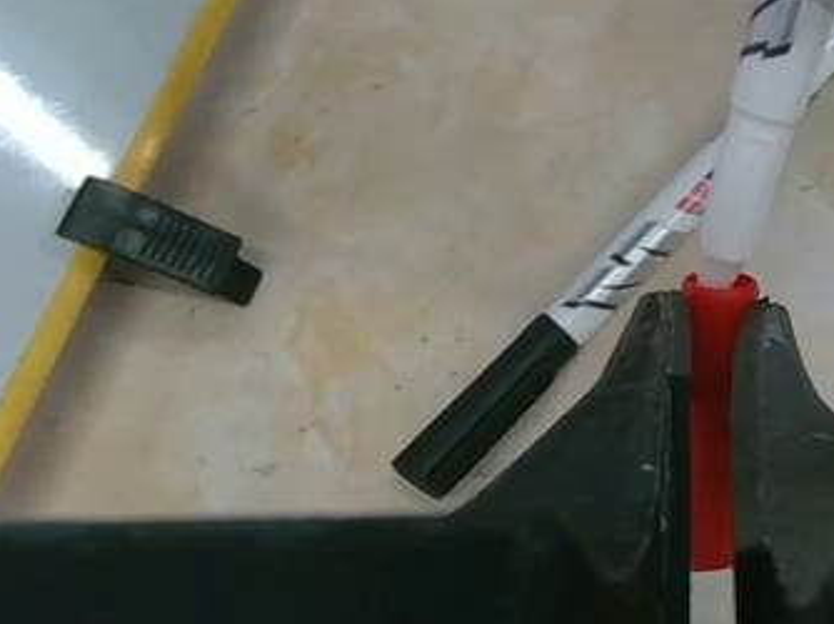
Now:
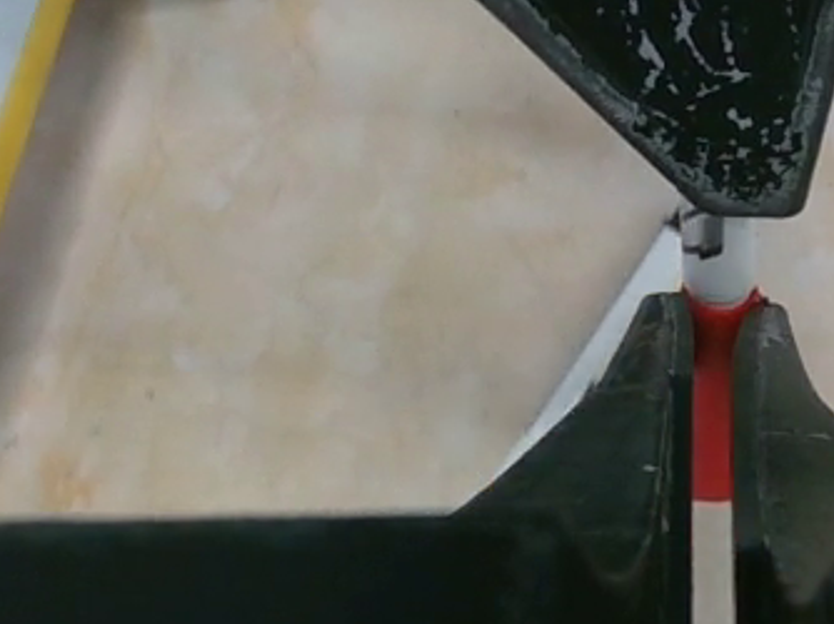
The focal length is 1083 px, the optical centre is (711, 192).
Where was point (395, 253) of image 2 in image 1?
[604, 3]
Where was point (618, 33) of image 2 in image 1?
moved
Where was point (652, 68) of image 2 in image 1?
moved
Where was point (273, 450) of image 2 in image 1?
[480, 142]
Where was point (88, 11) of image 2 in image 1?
out of view
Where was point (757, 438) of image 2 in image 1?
on the gripper
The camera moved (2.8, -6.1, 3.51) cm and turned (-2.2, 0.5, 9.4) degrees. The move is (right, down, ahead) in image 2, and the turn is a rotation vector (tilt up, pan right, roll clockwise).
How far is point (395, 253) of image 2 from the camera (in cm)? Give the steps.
In image 1: (604, 3)
Lens distortion: small
Corrected for the turn = (604, 3) rotated by (2.2, -0.5, -9.4) degrees = (561, -19)
Shift in y = -19 - 253 = -272 px
Pixels from centre = -19 - 192 = -211 px
Depth = (focal length · move down - pixels from centre · move ahead) / shift = (1083 · (-6.1) - (-211) · 3.51) / (-272) = (-6606.3 - (-740.61)) / (-272) = -5865.69 / (-272) = 21.6 cm
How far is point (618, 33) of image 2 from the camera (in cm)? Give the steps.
In image 1: it moved, so can't triangulate
Depth ≈ 10.8 cm
